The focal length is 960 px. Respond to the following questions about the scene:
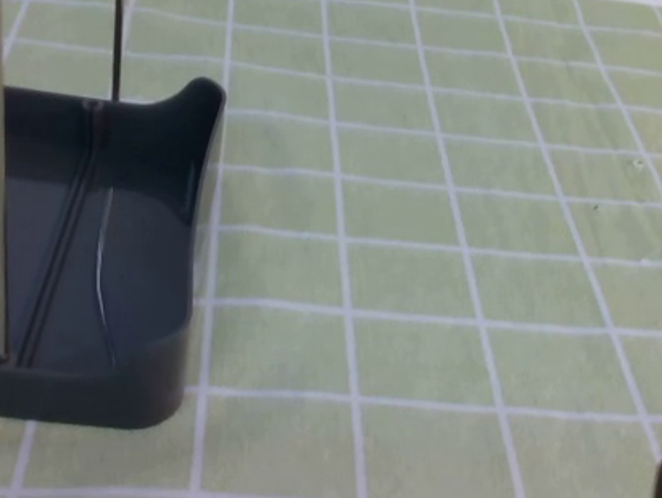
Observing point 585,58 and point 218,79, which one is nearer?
point 218,79

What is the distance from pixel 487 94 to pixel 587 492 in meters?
0.240

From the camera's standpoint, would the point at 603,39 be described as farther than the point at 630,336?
Yes

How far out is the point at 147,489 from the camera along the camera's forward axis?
0.279 metres

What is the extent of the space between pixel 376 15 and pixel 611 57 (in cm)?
13.2

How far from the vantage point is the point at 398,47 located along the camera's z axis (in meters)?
0.510

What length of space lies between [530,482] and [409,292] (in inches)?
3.52

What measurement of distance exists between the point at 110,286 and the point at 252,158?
0.325 feet

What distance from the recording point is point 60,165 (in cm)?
39.0

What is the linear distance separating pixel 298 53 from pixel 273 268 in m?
0.165

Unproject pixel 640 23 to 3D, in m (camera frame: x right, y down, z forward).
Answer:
(0.182, -0.133, 0.576)

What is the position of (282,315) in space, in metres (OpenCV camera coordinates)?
(-0.017, 0.024, 0.344)

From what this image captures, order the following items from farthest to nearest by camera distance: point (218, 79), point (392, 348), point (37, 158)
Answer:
point (218, 79)
point (37, 158)
point (392, 348)

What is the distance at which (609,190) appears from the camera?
43.8 centimetres

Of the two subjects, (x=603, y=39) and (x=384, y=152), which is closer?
(x=384, y=152)

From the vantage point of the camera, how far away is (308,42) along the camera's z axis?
499mm

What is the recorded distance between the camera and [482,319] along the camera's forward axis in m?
0.358

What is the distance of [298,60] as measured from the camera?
1.586 ft

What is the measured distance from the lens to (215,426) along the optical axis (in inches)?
11.84

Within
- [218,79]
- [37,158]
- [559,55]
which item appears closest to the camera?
[37,158]

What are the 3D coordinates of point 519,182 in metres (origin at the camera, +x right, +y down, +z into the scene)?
(0.084, -0.029, 0.431)

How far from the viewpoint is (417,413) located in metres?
0.317

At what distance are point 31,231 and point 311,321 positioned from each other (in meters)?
0.109
